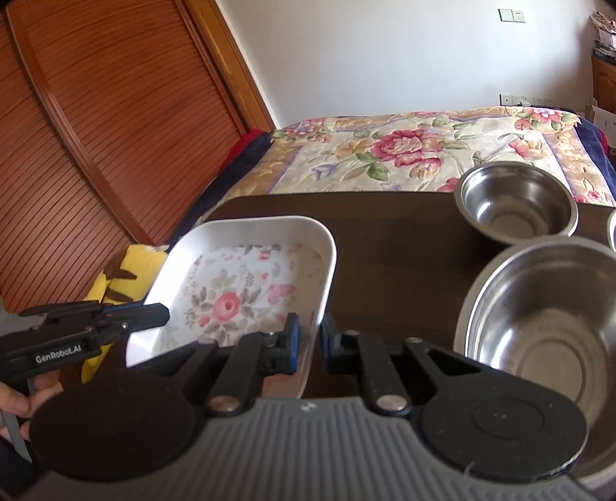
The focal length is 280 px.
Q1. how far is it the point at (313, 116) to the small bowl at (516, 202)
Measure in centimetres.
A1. about 202.8 centimetres

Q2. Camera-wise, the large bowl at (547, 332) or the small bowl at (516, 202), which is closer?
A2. the large bowl

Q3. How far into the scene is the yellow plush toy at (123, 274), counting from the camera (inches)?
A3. about 23.7 inches

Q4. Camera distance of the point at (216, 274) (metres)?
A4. about 0.190 metres

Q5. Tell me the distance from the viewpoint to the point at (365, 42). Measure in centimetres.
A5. about 143.3 centimetres

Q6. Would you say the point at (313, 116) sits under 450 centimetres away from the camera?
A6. yes

